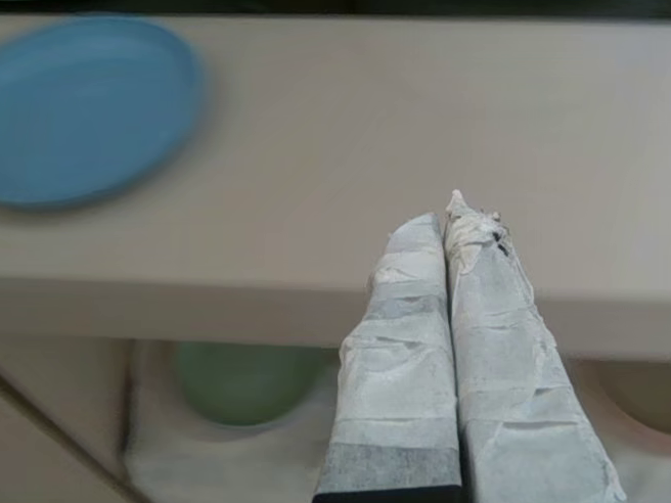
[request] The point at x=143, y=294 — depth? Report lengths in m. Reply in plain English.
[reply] The z-distance from the camera to the point at x=143, y=294 is 0.414 m.
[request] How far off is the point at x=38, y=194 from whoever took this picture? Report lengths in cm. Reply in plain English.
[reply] Along the camera's viewing axis, the point at x=38, y=194 is 44.8 cm out.
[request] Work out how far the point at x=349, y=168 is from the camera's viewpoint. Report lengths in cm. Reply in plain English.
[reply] The distance between the lens and the point at x=349, y=168 is 44.1 cm.
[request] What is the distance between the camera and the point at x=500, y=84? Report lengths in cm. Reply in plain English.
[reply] Relative to the camera, the point at x=500, y=84 sits at a depth of 47.8 cm.
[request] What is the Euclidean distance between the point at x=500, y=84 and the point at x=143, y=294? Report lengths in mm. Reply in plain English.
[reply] The Euclidean distance from the point at x=500, y=84 to the point at x=143, y=294 measures 290 mm.
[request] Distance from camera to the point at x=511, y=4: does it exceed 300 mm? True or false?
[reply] true
